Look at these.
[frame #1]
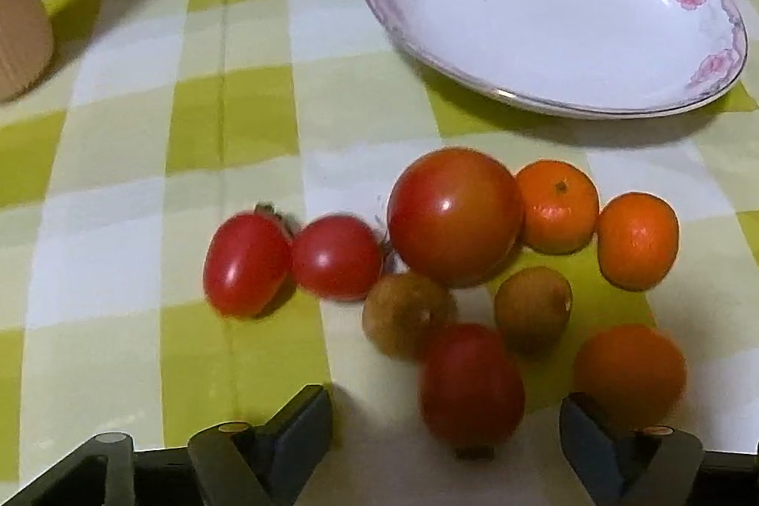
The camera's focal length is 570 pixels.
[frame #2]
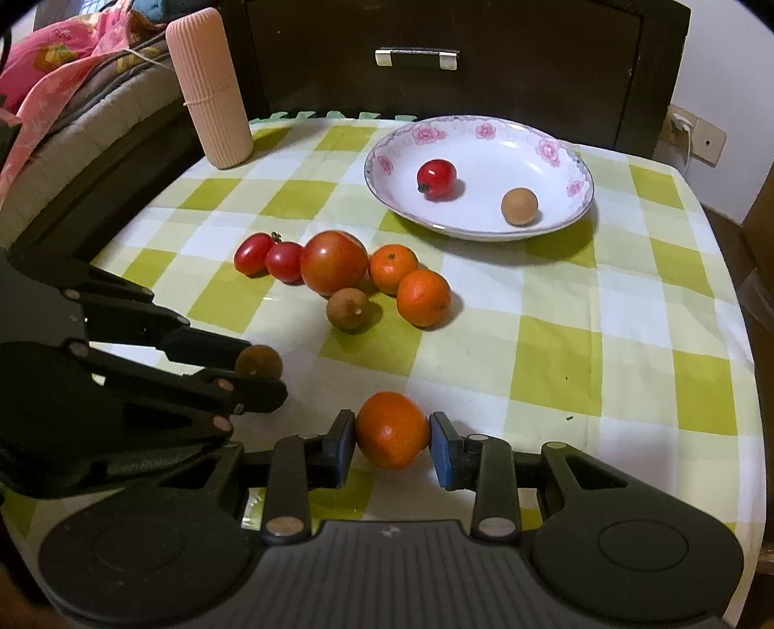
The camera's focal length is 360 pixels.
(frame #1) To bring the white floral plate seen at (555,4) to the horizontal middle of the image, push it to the left.
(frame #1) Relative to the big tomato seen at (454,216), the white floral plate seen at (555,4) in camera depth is farther.
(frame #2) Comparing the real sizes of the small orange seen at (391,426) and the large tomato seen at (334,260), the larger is the large tomato.
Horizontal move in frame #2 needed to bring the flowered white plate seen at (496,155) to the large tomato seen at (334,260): left.
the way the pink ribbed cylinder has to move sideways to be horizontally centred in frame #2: right.
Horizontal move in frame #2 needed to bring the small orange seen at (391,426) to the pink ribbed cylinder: left.
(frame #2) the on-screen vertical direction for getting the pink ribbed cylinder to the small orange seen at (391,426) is down
